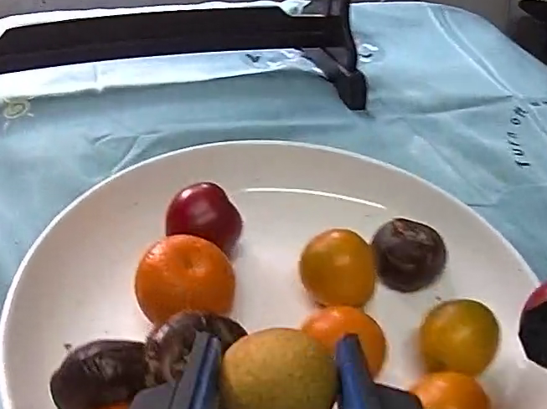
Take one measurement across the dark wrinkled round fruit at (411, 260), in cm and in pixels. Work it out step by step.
True span ≈ 3.9 cm
Opposite edges: (404, 219), (416, 290)
Span in the image = √((416 - 404)² + (290 - 219)²) = 72 px
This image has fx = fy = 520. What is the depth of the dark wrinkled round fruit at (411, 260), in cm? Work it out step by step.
Distance = focal length × true span / span in the image = 520 × 3.9 / 72 = 28.2 cm
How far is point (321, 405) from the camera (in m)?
0.111
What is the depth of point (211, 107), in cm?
39.6
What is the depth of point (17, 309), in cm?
20.1
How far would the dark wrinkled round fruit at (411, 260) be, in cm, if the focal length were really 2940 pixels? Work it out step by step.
Distance = focal length × true span / span in the image = 2940 × 3.9 / 72 = 159.2 cm
